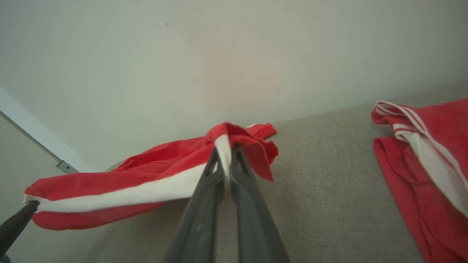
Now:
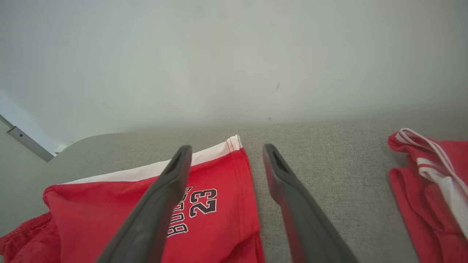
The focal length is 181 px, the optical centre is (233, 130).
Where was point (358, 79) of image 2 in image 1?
[353, 69]
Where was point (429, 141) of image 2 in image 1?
[401, 108]
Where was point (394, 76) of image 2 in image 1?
[389, 60]
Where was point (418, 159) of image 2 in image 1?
[394, 125]
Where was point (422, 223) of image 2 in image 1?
[403, 181]
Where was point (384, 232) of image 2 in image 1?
[368, 195]
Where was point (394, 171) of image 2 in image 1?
[377, 142]
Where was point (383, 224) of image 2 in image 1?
[367, 188]
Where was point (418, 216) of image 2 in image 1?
[399, 177]
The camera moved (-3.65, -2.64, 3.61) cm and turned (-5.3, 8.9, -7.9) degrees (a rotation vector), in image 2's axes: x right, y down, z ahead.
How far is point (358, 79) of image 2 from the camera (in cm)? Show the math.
Same point in image 1: (353, 69)
Lens distortion: small
Corrected for the turn = (353, 69) rotated by (5.3, -8.9, 7.9) degrees = (327, 71)
Parallax in x = 327 - 358 = -31 px
Pixels from centre = 327 - 233 = 94 px
Depth = (focal length * move right - pixels from centre * move ahead) / parallax = (181 * (-3.65) - 94 * 3.61) / (-31) = (-660.65 - 339.34) / (-31) = -999.99 / (-31) = 32.3 cm
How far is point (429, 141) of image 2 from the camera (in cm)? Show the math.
Same point in image 1: (401, 108)
Lens distortion: too large to triangulate
Depth by eye ~ 14.6 cm
